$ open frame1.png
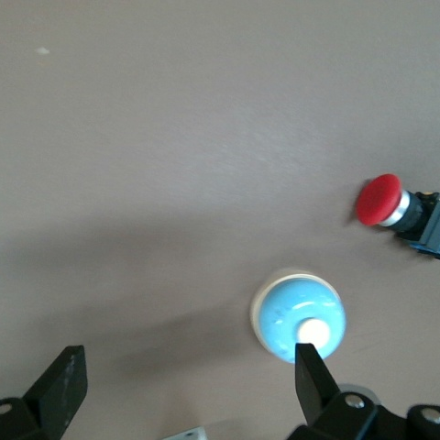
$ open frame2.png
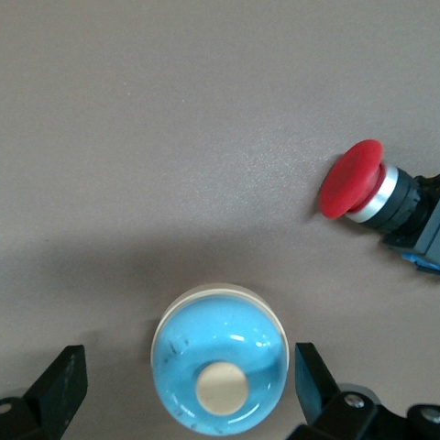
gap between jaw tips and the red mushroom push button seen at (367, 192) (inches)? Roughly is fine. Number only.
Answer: 4
